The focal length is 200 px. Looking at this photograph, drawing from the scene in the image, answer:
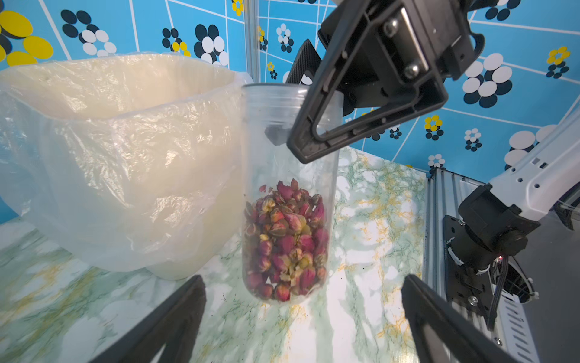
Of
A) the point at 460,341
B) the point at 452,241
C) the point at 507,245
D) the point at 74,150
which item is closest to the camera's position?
the point at 460,341

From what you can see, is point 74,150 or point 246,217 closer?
point 246,217

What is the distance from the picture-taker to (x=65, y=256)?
336 millimetres

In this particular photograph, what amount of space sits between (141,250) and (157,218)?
32 millimetres

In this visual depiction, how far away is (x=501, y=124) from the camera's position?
557mm

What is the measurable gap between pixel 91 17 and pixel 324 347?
0.690 m

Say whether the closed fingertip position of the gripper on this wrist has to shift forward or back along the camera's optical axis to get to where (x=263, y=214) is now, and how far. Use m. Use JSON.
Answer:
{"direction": "forward", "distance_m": 0.028}

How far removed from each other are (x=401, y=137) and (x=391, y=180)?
18.2 centimetres

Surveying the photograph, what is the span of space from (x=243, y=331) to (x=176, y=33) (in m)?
0.662

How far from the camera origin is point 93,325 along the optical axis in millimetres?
272

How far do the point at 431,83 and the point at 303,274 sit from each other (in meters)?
0.121

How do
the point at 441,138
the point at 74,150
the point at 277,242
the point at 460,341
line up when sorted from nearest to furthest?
the point at 460,341
the point at 277,242
the point at 74,150
the point at 441,138

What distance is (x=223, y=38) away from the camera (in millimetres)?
672

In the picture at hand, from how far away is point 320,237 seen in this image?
0.131m

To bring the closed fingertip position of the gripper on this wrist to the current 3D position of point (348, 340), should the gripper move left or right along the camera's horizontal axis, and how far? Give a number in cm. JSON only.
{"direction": "right", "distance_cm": 6.9}

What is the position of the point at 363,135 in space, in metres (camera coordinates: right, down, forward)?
(0.033, -0.017, 0.107)

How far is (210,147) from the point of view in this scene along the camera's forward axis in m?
0.211

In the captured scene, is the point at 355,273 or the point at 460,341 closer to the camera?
the point at 460,341

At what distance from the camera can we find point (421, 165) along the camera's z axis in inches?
27.86

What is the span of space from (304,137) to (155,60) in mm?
375

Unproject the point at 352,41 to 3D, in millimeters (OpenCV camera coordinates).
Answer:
(24, -56, 95)

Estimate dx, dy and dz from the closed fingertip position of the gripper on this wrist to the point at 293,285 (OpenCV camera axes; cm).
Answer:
(-0.4, 1.7, 3.2)

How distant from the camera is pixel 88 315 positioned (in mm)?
279

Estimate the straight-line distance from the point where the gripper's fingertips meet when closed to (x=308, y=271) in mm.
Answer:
35

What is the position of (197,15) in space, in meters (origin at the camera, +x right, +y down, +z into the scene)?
(-0.290, -0.410, 0.574)

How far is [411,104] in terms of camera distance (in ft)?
0.334

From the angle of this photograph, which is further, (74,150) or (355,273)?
(355,273)
